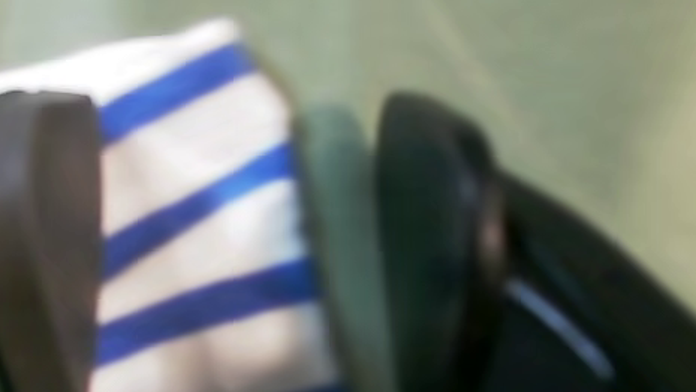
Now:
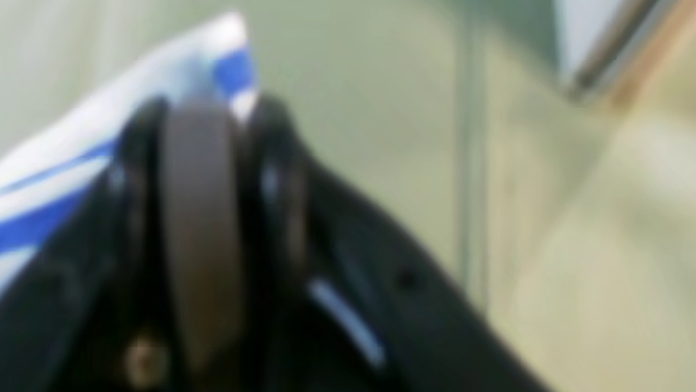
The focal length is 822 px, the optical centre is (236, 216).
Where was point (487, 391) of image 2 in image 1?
on the gripper
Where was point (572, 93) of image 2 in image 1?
out of view
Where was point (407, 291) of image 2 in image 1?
on the gripper
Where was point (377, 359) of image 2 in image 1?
on the gripper
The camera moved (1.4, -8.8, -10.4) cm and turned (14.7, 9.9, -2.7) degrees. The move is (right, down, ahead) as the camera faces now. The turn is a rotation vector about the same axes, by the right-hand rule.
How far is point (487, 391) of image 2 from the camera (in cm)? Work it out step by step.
In image 1: it moves with the camera, so can't triangulate
Estimated depth ≈ 6.8 cm
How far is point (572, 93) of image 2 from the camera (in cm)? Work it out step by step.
In image 1: out of view, so can't triangulate
Estimated depth ≈ 31.1 cm
